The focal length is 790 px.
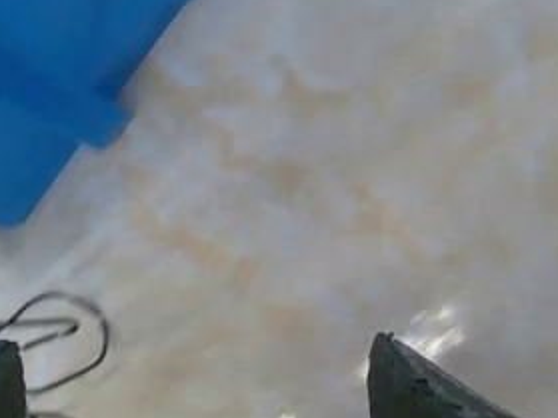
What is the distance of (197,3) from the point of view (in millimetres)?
252

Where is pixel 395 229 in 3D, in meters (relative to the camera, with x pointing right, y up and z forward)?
(0.032, -0.006, 0.221)

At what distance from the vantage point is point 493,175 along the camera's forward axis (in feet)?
0.707

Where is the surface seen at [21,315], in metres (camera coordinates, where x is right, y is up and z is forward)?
(-0.085, -0.035, 0.252)

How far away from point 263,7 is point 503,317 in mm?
116

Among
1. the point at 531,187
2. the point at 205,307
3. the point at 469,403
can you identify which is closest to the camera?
the point at 469,403

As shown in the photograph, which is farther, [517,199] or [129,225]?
[129,225]

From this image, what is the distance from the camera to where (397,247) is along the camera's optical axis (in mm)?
220

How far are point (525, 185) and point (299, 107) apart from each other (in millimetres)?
68

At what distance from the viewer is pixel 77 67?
0.227 metres

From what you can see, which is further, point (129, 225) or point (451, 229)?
point (129, 225)

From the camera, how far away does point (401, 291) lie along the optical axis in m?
0.217

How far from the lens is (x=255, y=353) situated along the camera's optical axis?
0.743ft

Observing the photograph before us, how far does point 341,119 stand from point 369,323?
0.195ft

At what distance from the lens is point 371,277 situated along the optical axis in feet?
0.723

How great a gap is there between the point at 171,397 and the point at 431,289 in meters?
0.083

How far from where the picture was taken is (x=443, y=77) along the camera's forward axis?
0.224m

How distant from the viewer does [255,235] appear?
23.3 centimetres

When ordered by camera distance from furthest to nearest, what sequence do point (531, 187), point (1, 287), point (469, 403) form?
1. point (1, 287)
2. point (531, 187)
3. point (469, 403)

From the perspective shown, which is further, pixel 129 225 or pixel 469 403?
pixel 129 225

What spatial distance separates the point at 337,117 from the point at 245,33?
0.041 meters

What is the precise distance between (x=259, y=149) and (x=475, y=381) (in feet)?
0.296

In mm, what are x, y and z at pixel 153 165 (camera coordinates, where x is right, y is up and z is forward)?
(-40, 14, 247)
